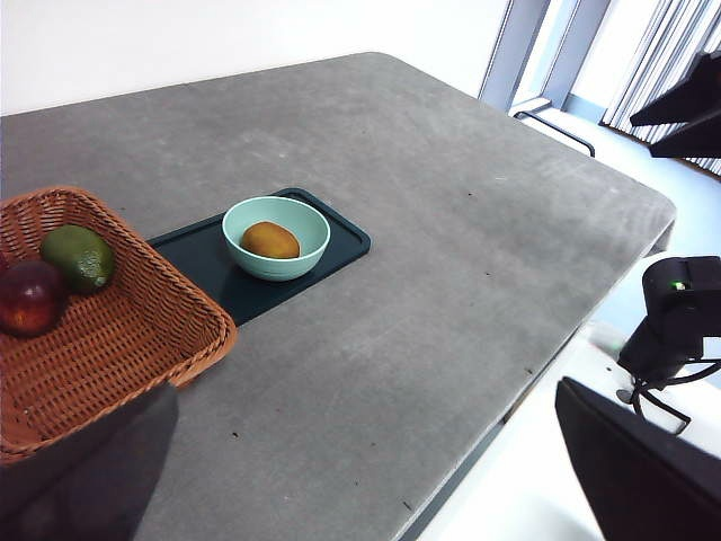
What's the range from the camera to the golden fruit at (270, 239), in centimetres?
Maybe 57.4 centimetres.
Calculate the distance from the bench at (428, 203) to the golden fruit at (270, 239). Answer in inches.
About 11.9 inches apart.
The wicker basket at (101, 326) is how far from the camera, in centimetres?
Estimated at 48.9 centimetres.
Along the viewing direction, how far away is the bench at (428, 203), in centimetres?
I'd say 78.8 centimetres.
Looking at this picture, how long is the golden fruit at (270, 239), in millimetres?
close to 65 millimetres
